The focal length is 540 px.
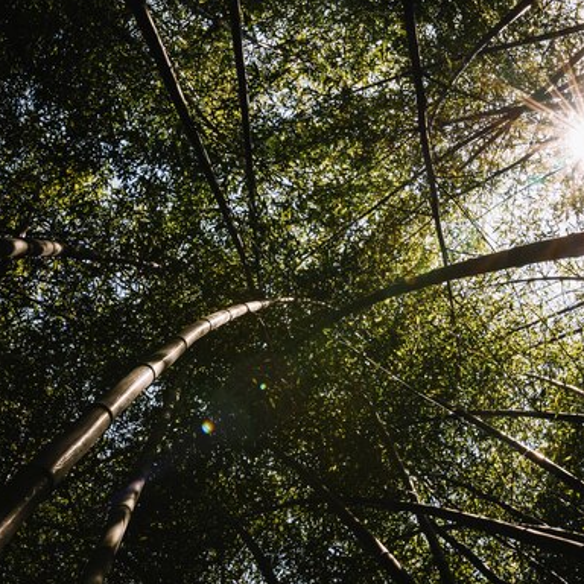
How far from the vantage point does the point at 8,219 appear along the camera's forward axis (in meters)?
4.55

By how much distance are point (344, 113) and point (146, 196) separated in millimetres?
1861

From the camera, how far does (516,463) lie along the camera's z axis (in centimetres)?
479

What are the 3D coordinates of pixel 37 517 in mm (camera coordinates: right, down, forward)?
(-2177, 1931, 4548)

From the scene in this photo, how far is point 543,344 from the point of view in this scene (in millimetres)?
4683

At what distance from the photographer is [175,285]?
4800mm

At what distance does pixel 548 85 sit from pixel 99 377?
13.6 ft

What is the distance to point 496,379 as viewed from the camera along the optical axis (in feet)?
14.9

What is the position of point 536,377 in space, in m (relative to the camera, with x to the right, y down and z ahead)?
(1.99, 0.71, 4.43)

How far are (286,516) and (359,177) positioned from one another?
123 inches

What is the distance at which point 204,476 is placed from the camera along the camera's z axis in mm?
4566

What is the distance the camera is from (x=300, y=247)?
494 centimetres

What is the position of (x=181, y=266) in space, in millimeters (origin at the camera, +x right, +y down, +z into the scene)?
(-982, -220, 4805)

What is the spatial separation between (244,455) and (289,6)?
12.6ft

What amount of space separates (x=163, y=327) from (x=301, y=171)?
1824mm

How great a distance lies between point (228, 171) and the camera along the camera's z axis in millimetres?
4530

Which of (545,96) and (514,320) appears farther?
(514,320)

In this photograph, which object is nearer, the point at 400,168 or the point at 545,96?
the point at 545,96

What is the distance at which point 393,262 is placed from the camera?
16.8ft

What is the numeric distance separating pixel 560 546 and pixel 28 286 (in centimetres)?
433
